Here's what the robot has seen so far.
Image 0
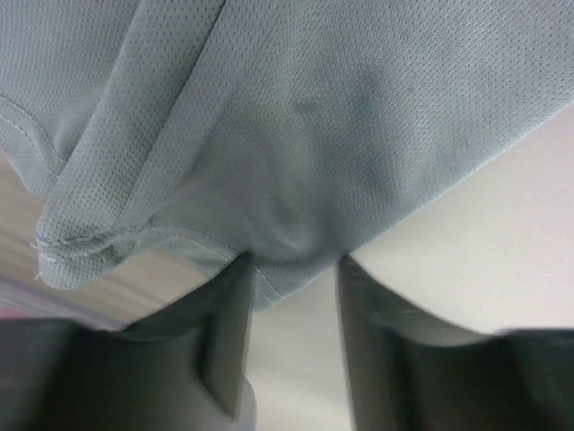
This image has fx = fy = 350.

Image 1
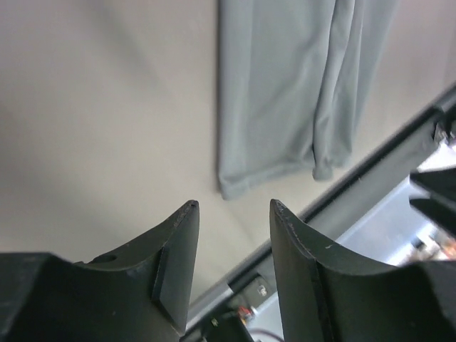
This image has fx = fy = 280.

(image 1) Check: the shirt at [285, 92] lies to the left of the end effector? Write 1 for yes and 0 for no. 0
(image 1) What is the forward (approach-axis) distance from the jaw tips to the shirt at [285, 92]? 160 millimeters
